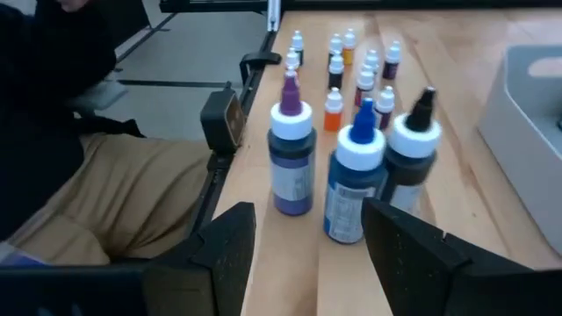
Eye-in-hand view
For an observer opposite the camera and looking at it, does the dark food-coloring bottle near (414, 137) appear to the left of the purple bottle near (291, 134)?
yes
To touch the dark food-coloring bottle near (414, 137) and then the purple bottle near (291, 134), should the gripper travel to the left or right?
left
